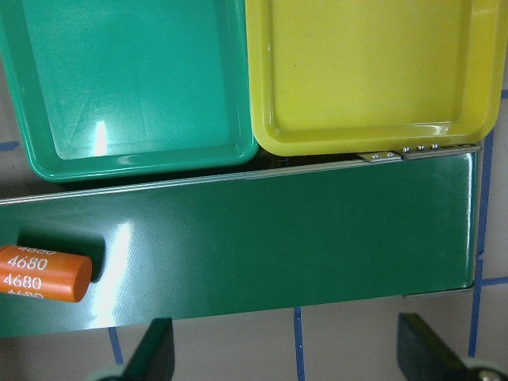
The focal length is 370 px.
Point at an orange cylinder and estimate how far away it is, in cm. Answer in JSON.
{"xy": [36, 273], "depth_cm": 35.1}
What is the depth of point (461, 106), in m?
0.411
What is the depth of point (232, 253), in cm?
38.3
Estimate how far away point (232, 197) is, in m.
0.366
